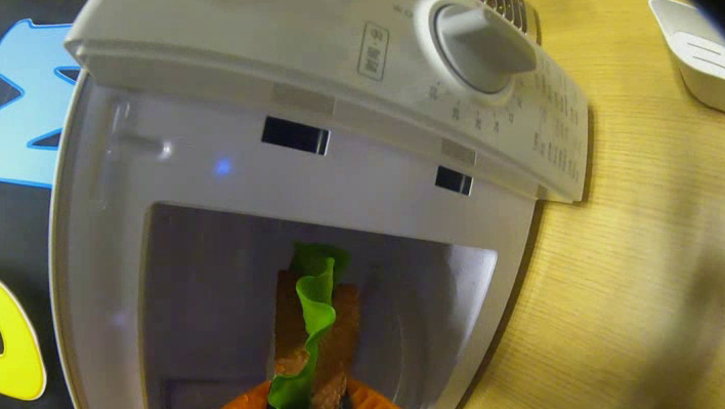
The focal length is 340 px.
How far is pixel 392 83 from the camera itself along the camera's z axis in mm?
84

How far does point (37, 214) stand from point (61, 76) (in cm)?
23.4

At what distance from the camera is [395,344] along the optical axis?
205mm

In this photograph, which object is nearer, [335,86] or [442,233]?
[335,86]

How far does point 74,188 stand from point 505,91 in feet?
0.466

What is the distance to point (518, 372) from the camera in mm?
174

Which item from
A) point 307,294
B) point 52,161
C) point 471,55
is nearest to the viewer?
point 471,55

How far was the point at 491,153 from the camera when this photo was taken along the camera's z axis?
11.2cm

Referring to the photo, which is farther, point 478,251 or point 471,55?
point 478,251

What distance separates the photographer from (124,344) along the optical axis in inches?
3.04

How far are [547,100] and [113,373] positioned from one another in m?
0.213

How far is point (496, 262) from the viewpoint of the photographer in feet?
0.558

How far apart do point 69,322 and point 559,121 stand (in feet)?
0.707

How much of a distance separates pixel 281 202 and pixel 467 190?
87 millimetres

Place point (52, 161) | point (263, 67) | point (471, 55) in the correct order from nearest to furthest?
point (263, 67)
point (471, 55)
point (52, 161)

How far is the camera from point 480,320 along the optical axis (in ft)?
0.570

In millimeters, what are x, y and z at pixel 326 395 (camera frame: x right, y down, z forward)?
(-11, 78, 100)

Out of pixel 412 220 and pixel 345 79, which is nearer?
pixel 345 79

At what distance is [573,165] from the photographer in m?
0.146

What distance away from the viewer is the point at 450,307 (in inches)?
7.25

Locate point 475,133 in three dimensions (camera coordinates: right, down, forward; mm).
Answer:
(38, -27, 103)

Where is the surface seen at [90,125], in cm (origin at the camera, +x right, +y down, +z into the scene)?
(-7.3, -2.9, 6.5)

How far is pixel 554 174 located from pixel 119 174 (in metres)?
0.170
